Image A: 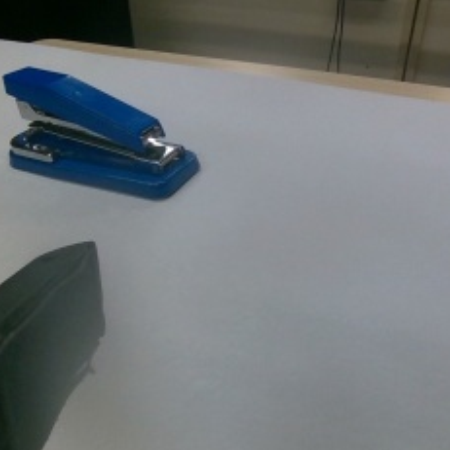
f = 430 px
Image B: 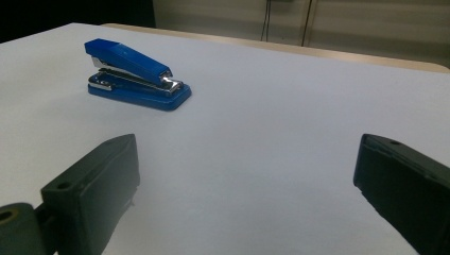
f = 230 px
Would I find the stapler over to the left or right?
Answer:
left
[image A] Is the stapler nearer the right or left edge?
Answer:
left
